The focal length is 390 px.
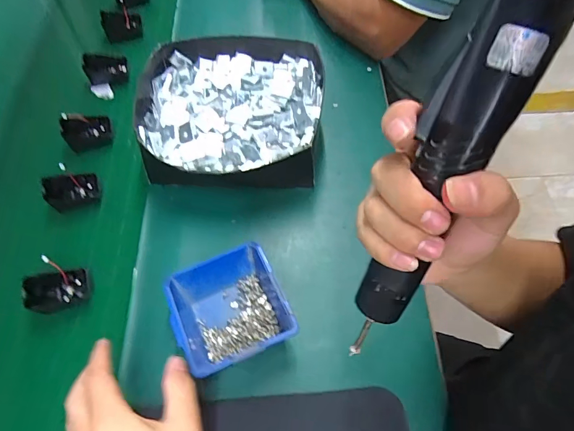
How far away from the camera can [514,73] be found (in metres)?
0.18

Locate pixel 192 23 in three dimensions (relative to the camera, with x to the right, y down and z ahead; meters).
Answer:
(-0.161, -0.322, 0.683)

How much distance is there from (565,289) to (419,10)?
42.6 cm

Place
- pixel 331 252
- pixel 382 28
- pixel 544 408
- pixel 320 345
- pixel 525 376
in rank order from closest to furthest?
1. pixel 544 408
2. pixel 525 376
3. pixel 320 345
4. pixel 331 252
5. pixel 382 28

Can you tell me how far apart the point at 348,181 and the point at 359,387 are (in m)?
0.26

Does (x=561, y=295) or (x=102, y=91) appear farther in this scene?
(x=102, y=91)

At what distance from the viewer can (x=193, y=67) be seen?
58.4cm

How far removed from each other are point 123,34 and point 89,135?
22.9cm

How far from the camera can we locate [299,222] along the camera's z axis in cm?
51.3

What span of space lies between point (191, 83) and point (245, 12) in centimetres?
21.9

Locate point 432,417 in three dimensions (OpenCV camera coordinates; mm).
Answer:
(144, 201, 384)

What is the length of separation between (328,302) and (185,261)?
0.605 feet

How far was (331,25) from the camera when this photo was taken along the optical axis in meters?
0.68

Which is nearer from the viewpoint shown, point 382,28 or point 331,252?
point 331,252

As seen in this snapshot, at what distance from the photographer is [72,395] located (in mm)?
278

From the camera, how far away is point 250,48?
0.58 metres

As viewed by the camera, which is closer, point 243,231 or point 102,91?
point 243,231

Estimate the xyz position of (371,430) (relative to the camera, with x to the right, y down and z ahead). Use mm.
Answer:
(84, 216, 386)

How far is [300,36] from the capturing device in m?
0.68

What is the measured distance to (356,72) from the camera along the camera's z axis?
0.65 m

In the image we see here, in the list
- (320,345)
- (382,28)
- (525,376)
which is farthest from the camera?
(382,28)

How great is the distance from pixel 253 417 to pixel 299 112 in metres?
0.37

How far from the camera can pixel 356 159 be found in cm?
56.3
